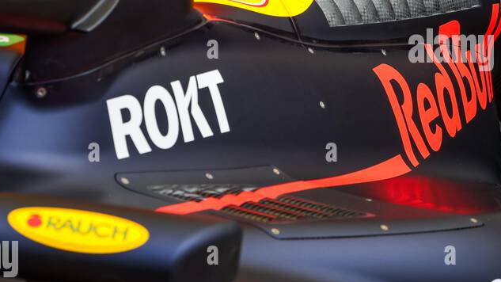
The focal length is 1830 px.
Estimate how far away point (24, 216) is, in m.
1.76
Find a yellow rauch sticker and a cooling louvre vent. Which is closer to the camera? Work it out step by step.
Yellow rauch sticker: pixel (77, 230), depth ~ 176.0 cm
Cooling louvre vent: pixel (256, 207), depth ~ 203.2 cm
Compare the depths: 176.0 < 203.2
Closer: yellow rauch sticker
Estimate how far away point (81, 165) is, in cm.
201.6
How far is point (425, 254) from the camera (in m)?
2.03
